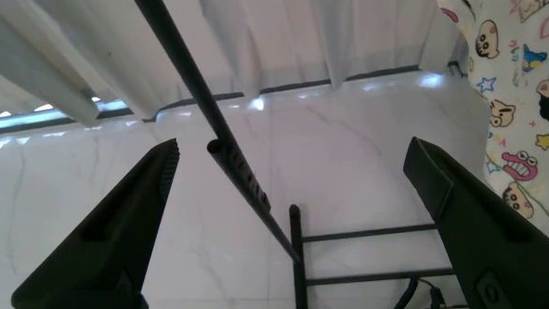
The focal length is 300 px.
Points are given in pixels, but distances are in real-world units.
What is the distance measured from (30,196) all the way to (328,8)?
1.524m

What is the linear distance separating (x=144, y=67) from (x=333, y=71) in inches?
31.56

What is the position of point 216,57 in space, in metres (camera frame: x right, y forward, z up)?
(-0.240, 1.253, 0.404)

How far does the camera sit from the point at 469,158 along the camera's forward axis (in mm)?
1070

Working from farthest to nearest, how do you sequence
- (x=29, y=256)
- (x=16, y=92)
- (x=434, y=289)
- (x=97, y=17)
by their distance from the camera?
(x=16, y=92) → (x=29, y=256) → (x=97, y=17) → (x=434, y=289)

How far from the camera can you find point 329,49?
1.189 meters

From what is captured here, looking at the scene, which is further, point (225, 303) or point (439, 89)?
point (439, 89)

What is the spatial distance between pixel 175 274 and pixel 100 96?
0.932 meters

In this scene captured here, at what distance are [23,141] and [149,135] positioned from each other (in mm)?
732

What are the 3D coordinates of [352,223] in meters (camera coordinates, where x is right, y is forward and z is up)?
(0.269, 1.036, -0.237)

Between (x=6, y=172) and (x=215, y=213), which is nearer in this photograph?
(x=215, y=213)

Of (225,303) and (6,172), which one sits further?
(6,172)

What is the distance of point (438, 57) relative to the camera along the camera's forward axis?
120.1 cm

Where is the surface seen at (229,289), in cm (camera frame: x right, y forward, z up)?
(-14.9, 99.9, -45.2)

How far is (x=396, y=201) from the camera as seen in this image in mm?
1045

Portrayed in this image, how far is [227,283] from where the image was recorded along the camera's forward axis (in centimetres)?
100.9

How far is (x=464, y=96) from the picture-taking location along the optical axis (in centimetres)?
119.6

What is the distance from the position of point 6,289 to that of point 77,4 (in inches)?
43.96

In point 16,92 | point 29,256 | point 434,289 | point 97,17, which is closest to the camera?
point 434,289

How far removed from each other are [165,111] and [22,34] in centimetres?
60.3

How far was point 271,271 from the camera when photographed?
39.53 inches

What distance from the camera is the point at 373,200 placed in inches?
41.81

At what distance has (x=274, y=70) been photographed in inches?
52.41
